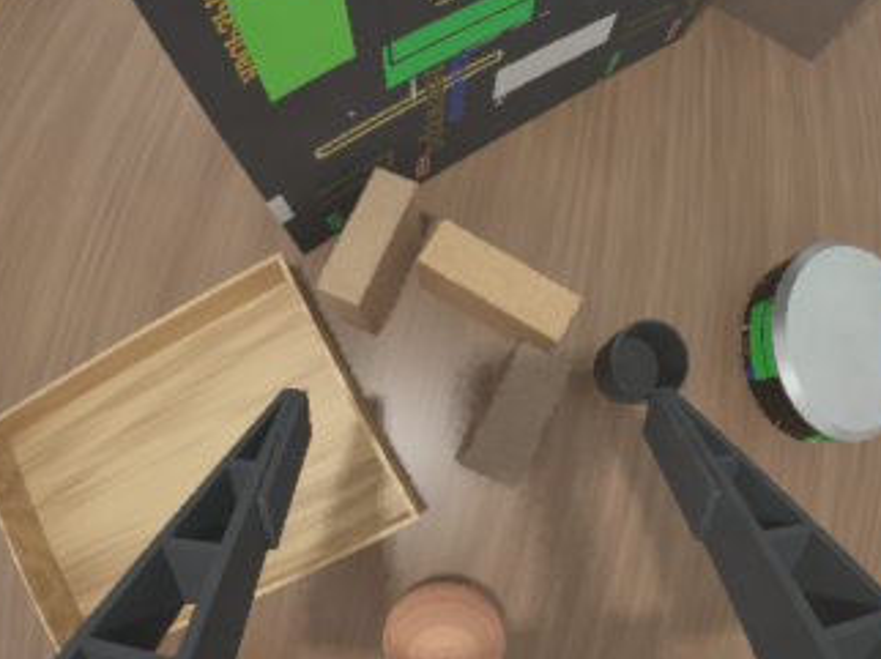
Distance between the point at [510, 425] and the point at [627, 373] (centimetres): 8.4
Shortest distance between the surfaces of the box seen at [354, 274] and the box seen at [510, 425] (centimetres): 4.8
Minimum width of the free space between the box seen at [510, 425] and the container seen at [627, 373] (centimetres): 2.2
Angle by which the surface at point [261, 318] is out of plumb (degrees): 90
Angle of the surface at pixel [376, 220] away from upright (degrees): 89
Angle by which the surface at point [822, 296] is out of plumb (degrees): 90
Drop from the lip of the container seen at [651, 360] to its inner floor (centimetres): 2.7
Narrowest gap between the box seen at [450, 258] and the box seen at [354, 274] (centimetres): 0.7
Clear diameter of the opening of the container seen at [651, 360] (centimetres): 2.8
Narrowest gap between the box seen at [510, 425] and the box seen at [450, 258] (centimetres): 1.0
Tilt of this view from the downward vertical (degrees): 10
